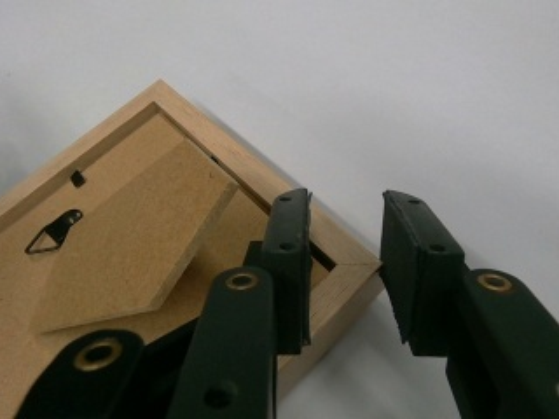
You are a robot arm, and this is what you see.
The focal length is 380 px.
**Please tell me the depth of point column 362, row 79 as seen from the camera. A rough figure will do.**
About 0.17 m.

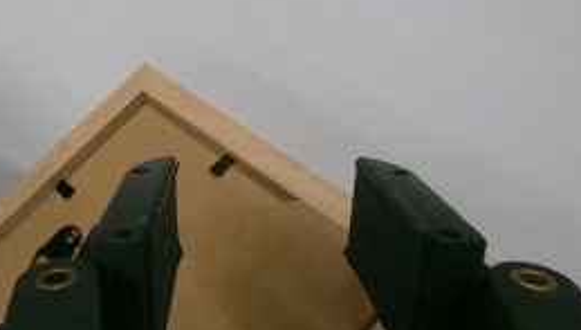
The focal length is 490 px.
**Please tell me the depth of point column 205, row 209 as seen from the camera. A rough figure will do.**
About 0.14 m.

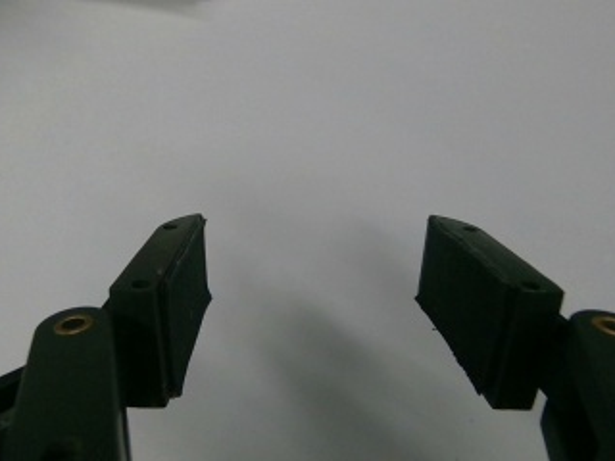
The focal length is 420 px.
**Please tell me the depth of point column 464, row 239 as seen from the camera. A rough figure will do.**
About 0.09 m.

